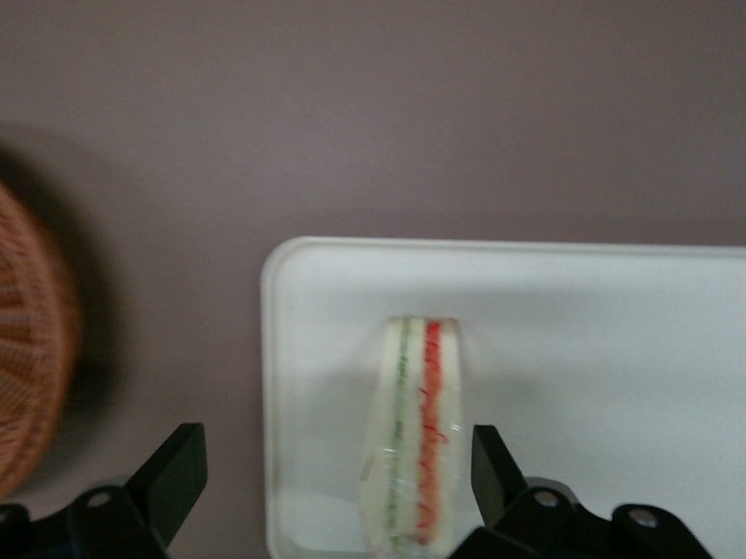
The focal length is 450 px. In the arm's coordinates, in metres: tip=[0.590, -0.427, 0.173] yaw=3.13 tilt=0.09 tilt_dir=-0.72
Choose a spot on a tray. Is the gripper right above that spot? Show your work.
Tray: pixel (606, 349)
Where the gripper would land: (373, 332)
Offset right in the picture ≈ 0.166 m
Offset up in the picture ≈ -0.013 m
Picture right, in the arm's axes = (cos(yaw), sin(yaw)) = (cos(3.13), sin(3.13)) = (-1.000, 0.012)
Picture up, in the arm's axes = (-sin(yaw), cos(yaw)) = (-0.012, -1.000)
Move = offset right × picture right + offset up × picture up = 0.166 × (-1.000, 0.012) + (-0.013) × (-0.012, -1.000) = (-0.166, 0.015) m
Goal = tip + move = (0.590, -0.427) + (-0.166, 0.015) = (0.424, -0.412) m
Distance to move = √((-0.166)² + 0.015²) = 0.167 m
Lined up (within 0.02 m)? 0.167 ≥ 0.02, so no
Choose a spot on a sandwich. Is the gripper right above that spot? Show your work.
Sandwich: pixel (413, 437)
Where the gripper would land: (373, 332)
Offset right in the picture ≈ 0.028 m
Offset up in the picture ≈ -0.058 m
Picture right, in the arm's axes = (cos(yaw), sin(yaw)) = (cos(3.13), sin(3.13)) = (-1.000, 0.012)
Picture up, in the arm's axes = (-sin(yaw), cos(yaw)) = (-0.012, -1.000)
Move = offset right × picture right + offset up × picture up = 0.028 × (-1.000, 0.012) + (-0.058) × (-0.012, -1.000) = (-0.027, 0.058) m
Goal = tip + move = (0.590, -0.427) + (-0.027, 0.058) = (0.563, -0.369) m
Distance to move = √((-0.027)² + 0.058²) = 0.064 m
Lined up (within 0.02 m)? 0.064 ≥ 0.02, so no
